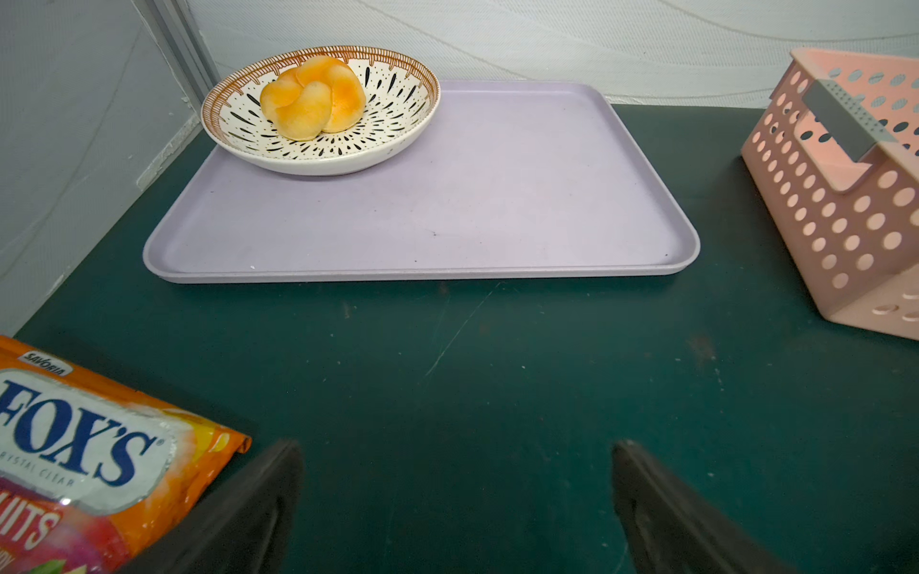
**Question:** Relative to the gripper, is the candy bag at column 89, row 448 on the left?
**Answer:** yes

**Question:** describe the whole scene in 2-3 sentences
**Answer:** A scuffed dark green table holds a pale purple tray at the back, with a white patterned bowl containing a golden bun on the tray's left end. An orange Fox's bag is at the lower left and a pink basket with holes is at the upper right, both partly cut off by the frame. Blurry dark gripper fingers show at the bottom, and there's white mesh-like material behind the table and a grey panel on the left.

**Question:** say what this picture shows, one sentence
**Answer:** A dark green tabletop with a bread bun in a patterned bowl on a lilac tray, a pink perforated basket, and an orange Fox's candy bag, with two dark gripper fingers at the bottom edge.

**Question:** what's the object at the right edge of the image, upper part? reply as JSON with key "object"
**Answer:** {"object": "pink plastic basket with round holes and a grey handle"}

**Question:** Please say if the lilac tray at column 496, row 199 is on the left or right of the tool.
**Answer:** right

